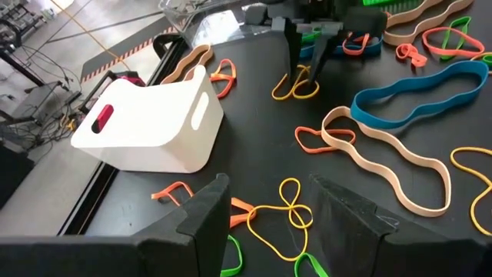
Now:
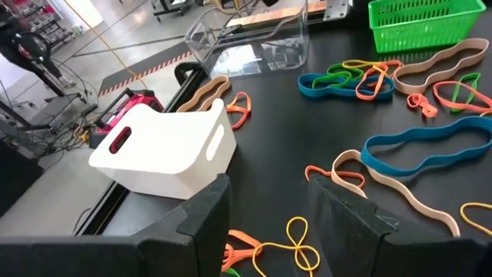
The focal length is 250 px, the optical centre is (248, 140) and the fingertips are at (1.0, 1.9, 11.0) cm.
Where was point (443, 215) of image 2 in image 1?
[435, 162]
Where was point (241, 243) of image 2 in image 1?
[235, 209]
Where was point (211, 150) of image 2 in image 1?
[196, 119]
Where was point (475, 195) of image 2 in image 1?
[466, 139]
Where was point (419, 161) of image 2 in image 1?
[409, 111]
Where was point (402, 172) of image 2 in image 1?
[392, 124]
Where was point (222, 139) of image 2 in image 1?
[207, 107]
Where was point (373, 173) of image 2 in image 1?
[364, 127]
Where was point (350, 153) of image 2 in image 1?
[340, 110]
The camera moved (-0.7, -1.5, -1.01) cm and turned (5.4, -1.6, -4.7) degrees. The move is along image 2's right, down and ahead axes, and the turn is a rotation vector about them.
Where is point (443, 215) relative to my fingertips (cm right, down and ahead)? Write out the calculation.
Match in image 1: (435, 162)
Lens distortion: small, but the parallax is too slight for a reliable depth
Estimated depth ≈ 23.7 cm
Right of the camera ≈ 18.8 cm
Down from the camera ≈ 7.2 cm
From the fingertips = (right, down, depth) - fingertips = (18.8, 7.2, 23.7) - (1.0, 1.9, 11.0) = (17.8, 5.3, 12.7) cm
Between the fingers? no
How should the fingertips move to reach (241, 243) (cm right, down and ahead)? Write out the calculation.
Match in image 1: (235, 209)
Lens distortion: small
Without the rotation = (235, 209) rotated by (-5.4, 1.6, 4.7) degrees = (235, 234)
Parallax in y = 234 - 243 = -9 px, too small to triangulate
Estimated depth ≈ 29.5 cm
Right of the camera = (x - centre x) · depth / focal length = (241 - 248) · 29.5 / 250 = -0.8 cm
Down from the camera = (y - centre y) · depth / focal length = (243 - 140) · 29.5 / 250 = 12.2 cm
From the fingertips = (right, down, depth) - fingertips = (-0.8, 12.2, 29.5) - (1.0, 1.9, 11.0) = (-1.8, 10.3, 18.5) cm
Between the fingers? no
